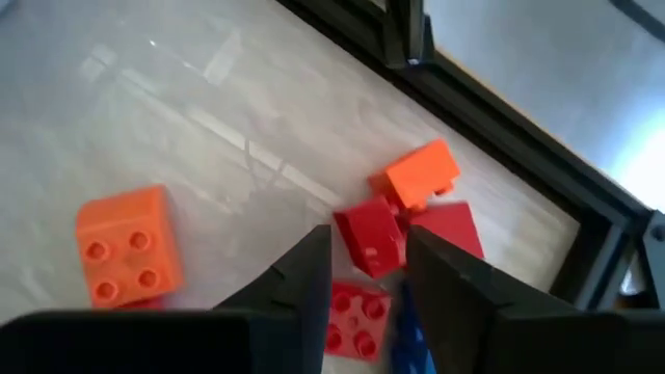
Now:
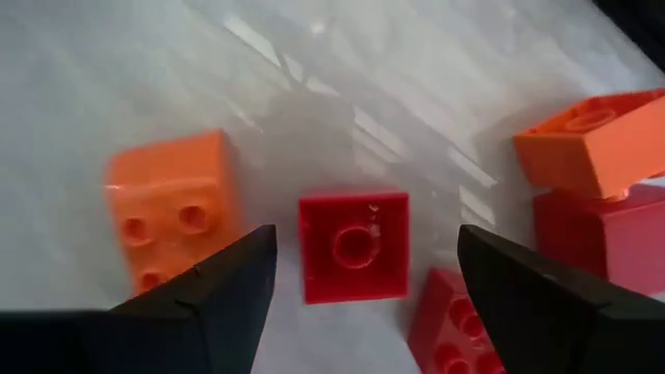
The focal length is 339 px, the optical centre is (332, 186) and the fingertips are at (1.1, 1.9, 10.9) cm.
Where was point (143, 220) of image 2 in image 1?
[102, 246]
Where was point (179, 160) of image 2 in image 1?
[130, 205]
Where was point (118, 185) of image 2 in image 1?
[85, 224]
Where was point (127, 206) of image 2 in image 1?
[90, 237]
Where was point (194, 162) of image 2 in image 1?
[141, 206]
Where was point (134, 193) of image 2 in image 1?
[96, 229]
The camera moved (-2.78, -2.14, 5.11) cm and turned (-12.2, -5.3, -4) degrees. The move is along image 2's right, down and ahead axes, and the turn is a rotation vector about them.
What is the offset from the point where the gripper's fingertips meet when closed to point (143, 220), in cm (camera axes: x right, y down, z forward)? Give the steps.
Match in image 1: (102, 246)
Lens distortion: small
Corrected for the turn = (102, 246) rotated by (12.2, 5.3, 4) degrees = (146, 158)
Disparity in y = 158 - 220 = -62 px
Pixels from centre = 158 - 186 = -28 px
Depth = (focal length × move down - pixels from centre × move ahead) / disparity = (339 × (-2.14) - (-28) × 5.11) / (-62) = (-725.46 - (-143.08)) / (-62) = -582.38 / (-62) = 9.4 cm
Right of the camera = (x - centre x) × depth / focal length = (143 - 332) × 9.4 / 339 = -5.2 cm
Down from the camera = (y - centre y) × depth / focal length = (220 - 186) × 9.4 / 339 = 0.9 cm
From the fingertips = (right, down, depth) - fingertips = (-5.2, 0.9, 9.4) - (1.1, 1.9, 10.9) = (-6.3, -1.0, -1.5) cm
Between the fingers? no
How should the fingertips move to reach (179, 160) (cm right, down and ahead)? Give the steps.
Match in image 1: (130, 205)
Lens distortion: small
Corrected for the turn = (130, 205) rotated by (12.2, 5.3, 4) degrees = (170, 121)
Disparity in y = 121 - 160 = -39 px
Pixels from centre = 121 - 186 = -65 px
Depth = (focal length × move down - pixels from centre × move ahead) / disparity = (339 × (-2.14) - (-65) × 5.11) / (-39) = (-725.46 - (-332.15)) / (-39) = -393.31 / (-39) = 10.1 cm
Right of the camera = (x - centre x) × depth / focal length = (179 - 332) × 10.1 / 339 = -4.6 cm
Down from the camera = (y - centre y) × depth / focal length = (160 - 186) × 10.1 / 339 = -0.8 cm
From the fingertips = (right, down, depth) - fingertips = (-4.6, -0.8, 10.1) - (1.1, 1.9, 10.9) = (-5.7, -2.7, -0.8) cm
Between the fingers? no
